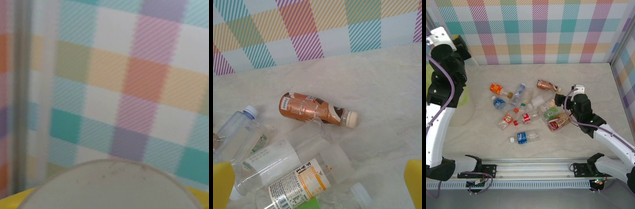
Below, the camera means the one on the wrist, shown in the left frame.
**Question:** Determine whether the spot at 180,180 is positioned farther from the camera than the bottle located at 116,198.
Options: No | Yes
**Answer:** Yes

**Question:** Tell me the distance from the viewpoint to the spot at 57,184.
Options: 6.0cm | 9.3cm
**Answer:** 6.0cm

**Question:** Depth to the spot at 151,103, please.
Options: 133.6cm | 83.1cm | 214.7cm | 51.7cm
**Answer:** 51.7cm

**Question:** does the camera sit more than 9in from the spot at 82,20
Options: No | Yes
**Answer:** Yes

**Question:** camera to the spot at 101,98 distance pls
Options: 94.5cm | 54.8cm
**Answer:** 54.8cm

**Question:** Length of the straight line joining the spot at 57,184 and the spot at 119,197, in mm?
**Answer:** 17mm.

